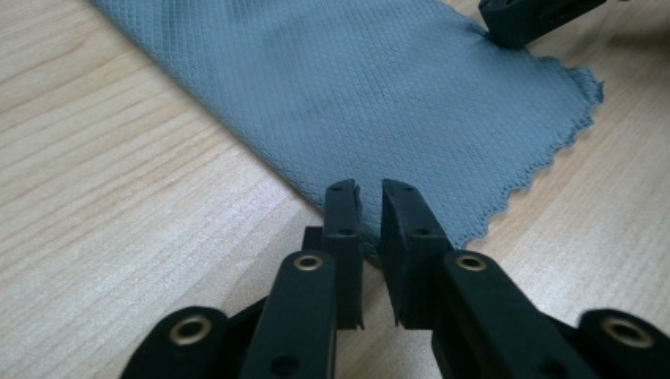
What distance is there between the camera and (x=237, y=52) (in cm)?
14.0

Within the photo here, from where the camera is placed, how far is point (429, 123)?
0.131 metres

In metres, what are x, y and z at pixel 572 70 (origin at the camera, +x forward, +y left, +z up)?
(0.150, -0.106, 0.053)

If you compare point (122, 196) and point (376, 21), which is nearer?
point (122, 196)

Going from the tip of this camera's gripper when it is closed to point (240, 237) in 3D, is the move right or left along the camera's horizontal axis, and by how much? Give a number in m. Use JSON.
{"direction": "left", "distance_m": 0.040}

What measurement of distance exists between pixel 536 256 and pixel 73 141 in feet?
0.538

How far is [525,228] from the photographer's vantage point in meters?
0.116

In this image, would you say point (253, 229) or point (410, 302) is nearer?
point (410, 302)

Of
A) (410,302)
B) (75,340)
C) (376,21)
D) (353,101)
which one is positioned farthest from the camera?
(376,21)

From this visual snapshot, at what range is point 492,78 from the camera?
0.144m

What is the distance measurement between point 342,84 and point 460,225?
66 millimetres

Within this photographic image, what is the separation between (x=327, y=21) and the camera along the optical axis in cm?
15.1

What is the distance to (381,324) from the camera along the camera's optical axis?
0.099 m

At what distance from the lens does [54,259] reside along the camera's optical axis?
0.102 m

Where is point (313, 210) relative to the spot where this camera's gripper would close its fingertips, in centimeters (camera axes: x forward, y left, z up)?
(0.0, 1.7, 0.0)

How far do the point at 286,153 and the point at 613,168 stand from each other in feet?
0.407

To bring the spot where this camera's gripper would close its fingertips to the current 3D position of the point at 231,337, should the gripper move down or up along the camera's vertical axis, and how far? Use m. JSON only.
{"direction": "down", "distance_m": 0.018}

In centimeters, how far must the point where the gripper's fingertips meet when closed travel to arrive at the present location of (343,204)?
3.1

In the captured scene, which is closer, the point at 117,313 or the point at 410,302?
the point at 410,302

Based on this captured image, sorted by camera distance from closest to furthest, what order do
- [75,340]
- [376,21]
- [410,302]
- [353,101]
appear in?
1. [410,302]
2. [75,340]
3. [353,101]
4. [376,21]

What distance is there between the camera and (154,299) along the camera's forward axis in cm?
9.9

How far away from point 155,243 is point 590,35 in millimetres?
208

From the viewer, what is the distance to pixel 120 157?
0.119 metres

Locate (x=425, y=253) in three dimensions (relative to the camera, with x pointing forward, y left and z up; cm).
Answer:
(7.0, -1.9, -1.3)

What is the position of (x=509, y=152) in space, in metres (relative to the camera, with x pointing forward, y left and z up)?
(0.128, -0.066, 0.014)

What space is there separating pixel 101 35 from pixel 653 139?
233 mm

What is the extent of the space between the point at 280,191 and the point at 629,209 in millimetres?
125
